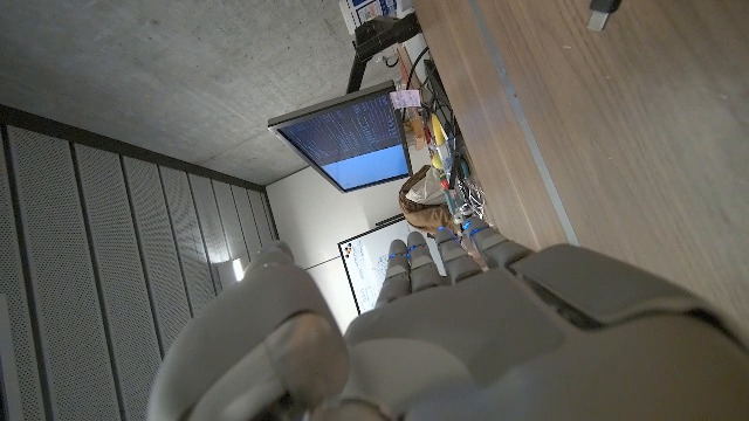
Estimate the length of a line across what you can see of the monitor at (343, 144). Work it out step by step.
Physical size ≈ 36.9 cm
Endpoints: (302, 157), (403, 127)
Apparent size = sqrt((403 - 302)^2 + (157 - 127)^2) = 105 px
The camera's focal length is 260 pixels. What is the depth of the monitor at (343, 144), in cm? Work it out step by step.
Depth = focal length * physical size / apparent size = 260 * 36.9 / 105 = 91.4 cm
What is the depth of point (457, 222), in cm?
116.7
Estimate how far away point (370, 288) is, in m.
2.12
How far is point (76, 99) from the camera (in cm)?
113.8
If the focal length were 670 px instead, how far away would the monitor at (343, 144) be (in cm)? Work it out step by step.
Depth = focal length * physical size / apparent size = 670 * 36.9 / 105 = 235.5 cm
